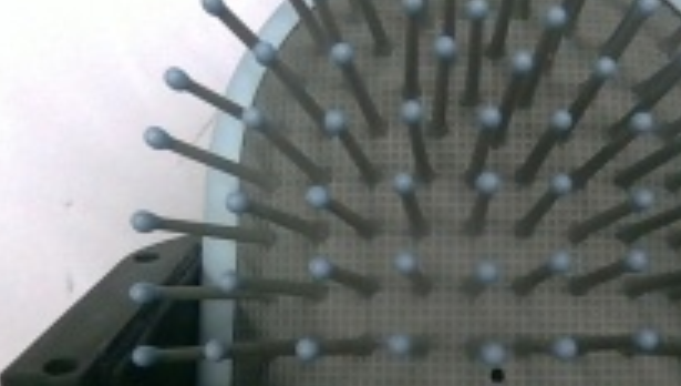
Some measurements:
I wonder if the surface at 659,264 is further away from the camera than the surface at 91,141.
No
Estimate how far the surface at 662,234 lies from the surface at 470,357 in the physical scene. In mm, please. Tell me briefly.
Around 27 millimetres, point to point.
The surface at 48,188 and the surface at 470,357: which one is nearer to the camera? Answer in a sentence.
The closer one is the surface at 470,357.
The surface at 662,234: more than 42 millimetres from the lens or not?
Yes
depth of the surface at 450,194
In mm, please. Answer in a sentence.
I'd estimate 83 millimetres.
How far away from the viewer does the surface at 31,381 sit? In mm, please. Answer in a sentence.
The camera is 63 millimetres from the surface at 31,381.
